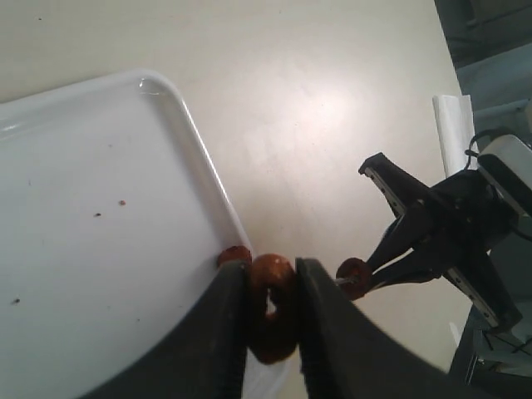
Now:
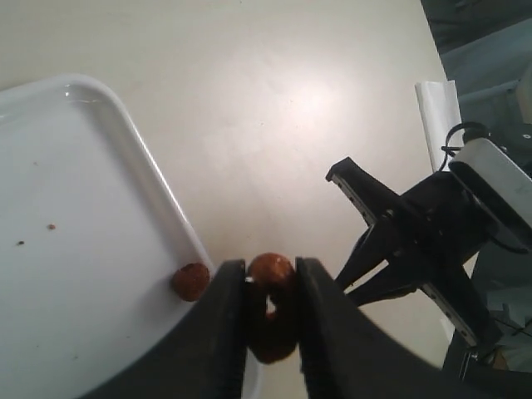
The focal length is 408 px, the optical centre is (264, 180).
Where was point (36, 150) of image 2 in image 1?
[112, 134]
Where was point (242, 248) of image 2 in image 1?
[277, 238]
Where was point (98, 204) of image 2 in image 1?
[159, 186]
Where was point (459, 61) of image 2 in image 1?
[470, 78]
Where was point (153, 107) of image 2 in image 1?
[205, 103]
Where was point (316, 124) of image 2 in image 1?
[342, 128]
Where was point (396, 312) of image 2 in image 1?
[410, 311]
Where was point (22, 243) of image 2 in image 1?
[98, 215]
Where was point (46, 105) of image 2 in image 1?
[121, 95]
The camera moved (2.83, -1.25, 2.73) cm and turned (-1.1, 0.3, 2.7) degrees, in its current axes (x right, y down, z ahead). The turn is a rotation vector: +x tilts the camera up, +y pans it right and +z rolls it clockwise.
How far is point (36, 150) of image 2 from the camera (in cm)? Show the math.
Match in image 1: (112, 134)
Lens distortion: small
Without the rotation = (112, 134) rotated by (1.1, -0.3, -2.7) degrees = (107, 133)
Disparity in x = 107 − 36 = 71 px
Pixels from centre = 107 − 264 = -157 px
Depth = (focal length × move right − pixels from centre × move ahead) / disparity = (408 × 2.83 − (-157) × 2.73) / 71 = (1154.64 − (-428.61)) / 71 = 1583.25 / 71 = 22.3 cm
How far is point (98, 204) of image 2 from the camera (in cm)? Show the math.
Match in image 1: (159, 186)
Lens distortion: small
Without the rotation = (159, 186) rotated by (1.1, -0.3, -2.7) degrees = (157, 183)
Disparity in x = 157 − 98 = 59 px
Pixels from centre = 157 − 264 = -107 px
Depth = (focal length × move right − pixels from centre × move ahead) / disparity = (408 × 2.83 − (-107) × 2.73) / 59 = (1154.64 − (-292.11)) / 59 = 1446.75 / 59 = 24.5 cm
